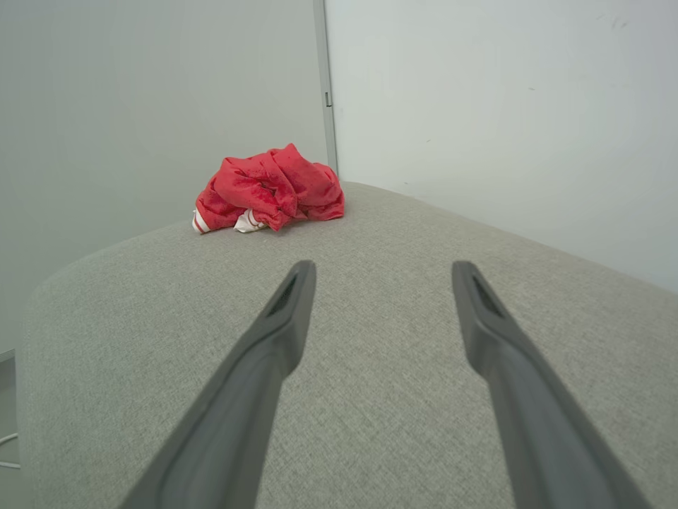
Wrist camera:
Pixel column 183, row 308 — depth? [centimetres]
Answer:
33.0 cm.
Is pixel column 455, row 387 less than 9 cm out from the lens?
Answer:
No.
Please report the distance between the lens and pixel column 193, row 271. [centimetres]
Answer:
38.3 cm.
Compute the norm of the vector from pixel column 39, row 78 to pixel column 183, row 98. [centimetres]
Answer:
22.3 cm.
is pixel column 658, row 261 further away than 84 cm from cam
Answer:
No.
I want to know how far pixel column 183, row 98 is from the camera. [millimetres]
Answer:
721 mm.
